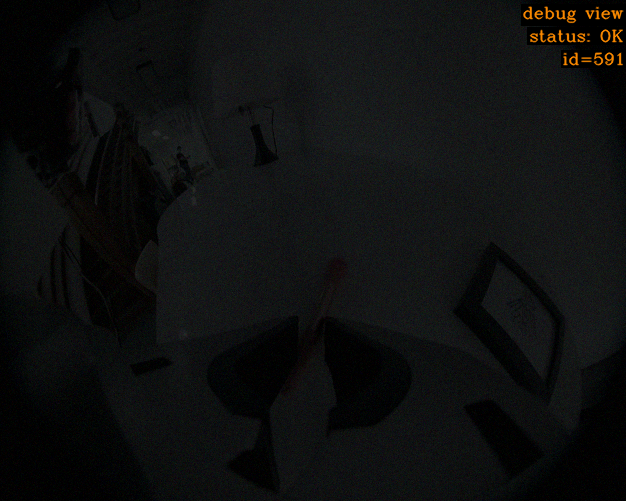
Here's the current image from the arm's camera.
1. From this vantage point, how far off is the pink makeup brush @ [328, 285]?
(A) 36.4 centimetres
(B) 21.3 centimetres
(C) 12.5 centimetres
C
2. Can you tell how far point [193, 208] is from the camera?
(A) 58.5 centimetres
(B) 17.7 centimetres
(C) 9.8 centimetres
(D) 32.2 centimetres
D
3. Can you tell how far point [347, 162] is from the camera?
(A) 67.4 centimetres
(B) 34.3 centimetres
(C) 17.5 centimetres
B
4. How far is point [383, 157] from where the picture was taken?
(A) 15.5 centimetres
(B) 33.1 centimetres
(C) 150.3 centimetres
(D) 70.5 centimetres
B
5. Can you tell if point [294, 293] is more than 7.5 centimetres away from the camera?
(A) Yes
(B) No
A
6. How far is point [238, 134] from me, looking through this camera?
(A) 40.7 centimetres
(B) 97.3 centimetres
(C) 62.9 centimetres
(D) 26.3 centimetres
B
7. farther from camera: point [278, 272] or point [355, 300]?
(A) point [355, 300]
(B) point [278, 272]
B
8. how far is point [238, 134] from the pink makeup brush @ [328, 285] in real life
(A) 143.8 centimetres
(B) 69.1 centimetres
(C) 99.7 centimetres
A
